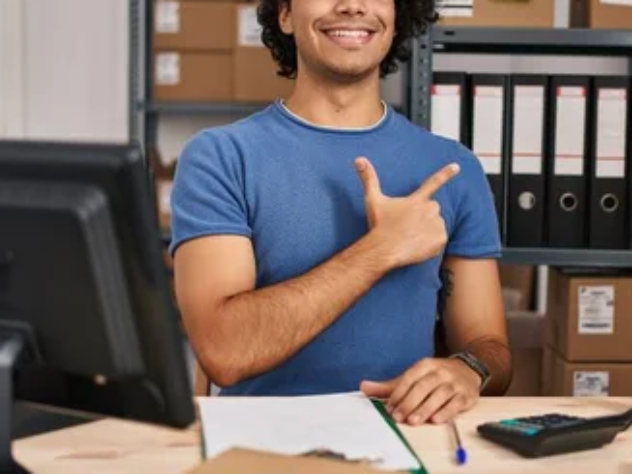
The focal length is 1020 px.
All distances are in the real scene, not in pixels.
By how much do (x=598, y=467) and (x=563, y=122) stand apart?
1206 millimetres

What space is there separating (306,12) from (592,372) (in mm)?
971

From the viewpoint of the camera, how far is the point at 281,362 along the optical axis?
1502 mm

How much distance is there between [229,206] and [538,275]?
1462 millimetres

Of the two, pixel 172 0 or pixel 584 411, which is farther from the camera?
pixel 172 0

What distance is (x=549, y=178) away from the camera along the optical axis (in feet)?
7.03

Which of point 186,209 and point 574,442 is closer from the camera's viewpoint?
point 574,442

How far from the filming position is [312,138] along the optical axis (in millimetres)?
1662

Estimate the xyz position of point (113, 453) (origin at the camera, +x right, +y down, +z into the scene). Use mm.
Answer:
(-213, 228, 1079)

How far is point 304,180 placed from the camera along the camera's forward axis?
162 cm

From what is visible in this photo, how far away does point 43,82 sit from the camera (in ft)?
11.1

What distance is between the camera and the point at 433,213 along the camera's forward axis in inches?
60.8

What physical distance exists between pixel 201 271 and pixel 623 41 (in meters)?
1.09

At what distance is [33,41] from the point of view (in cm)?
337

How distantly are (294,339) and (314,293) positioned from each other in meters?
0.07

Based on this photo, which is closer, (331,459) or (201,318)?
(331,459)

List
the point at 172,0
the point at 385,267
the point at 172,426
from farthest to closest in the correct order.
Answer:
the point at 172,0, the point at 385,267, the point at 172,426

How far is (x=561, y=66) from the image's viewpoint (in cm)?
275

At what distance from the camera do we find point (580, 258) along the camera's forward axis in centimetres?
214

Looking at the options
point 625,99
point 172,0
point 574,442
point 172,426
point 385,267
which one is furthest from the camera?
point 172,0

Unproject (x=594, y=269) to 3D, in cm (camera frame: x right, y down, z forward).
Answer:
(61, 7, 219)

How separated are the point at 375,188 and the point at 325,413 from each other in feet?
1.53

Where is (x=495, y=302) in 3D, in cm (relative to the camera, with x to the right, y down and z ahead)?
(30, 11, 170)
